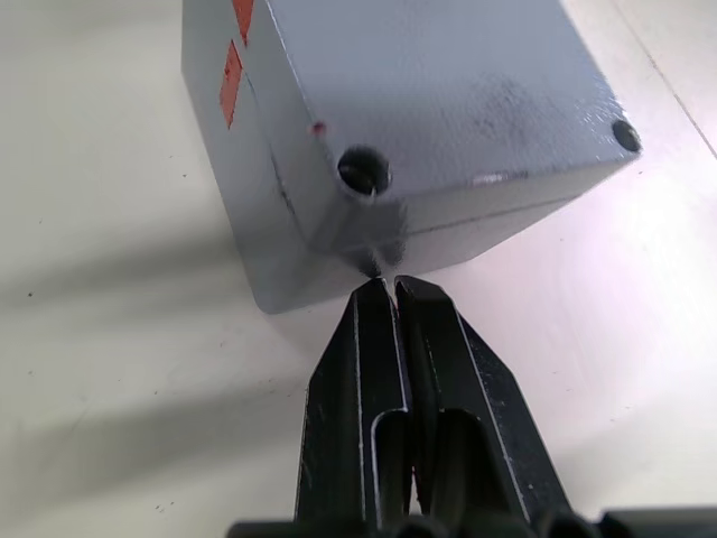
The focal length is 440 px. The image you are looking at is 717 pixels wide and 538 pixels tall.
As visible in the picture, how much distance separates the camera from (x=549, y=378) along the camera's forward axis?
0.132m

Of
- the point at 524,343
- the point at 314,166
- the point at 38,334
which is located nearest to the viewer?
the point at 314,166

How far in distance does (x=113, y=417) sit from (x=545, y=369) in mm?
117

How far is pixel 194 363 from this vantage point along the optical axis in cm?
10.5

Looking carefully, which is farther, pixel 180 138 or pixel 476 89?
pixel 180 138

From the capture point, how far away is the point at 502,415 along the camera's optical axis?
0.061m

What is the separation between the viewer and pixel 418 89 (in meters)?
0.071

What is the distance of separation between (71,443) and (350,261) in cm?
7.2

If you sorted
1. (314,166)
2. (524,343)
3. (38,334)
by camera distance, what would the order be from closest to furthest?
(314,166)
(38,334)
(524,343)

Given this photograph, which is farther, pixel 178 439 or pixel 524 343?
pixel 524 343

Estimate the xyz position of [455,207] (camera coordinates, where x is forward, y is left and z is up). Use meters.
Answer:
(0.075, -0.017, 0.010)

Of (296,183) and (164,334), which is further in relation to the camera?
(164,334)

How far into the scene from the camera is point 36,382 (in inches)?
3.72

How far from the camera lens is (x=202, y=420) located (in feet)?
0.333

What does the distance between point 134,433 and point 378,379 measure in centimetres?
6.5

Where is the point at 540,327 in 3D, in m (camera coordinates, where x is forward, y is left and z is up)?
(0.136, -0.057, -0.019)

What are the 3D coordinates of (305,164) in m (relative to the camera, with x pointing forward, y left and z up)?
(0.066, 0.008, 0.015)

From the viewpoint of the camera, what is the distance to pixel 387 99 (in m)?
0.068

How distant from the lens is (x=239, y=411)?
0.342ft

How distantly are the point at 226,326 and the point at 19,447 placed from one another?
0.048m

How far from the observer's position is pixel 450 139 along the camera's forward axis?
0.069 metres

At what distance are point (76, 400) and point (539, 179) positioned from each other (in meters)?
0.106

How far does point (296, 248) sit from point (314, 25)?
3.6 centimetres
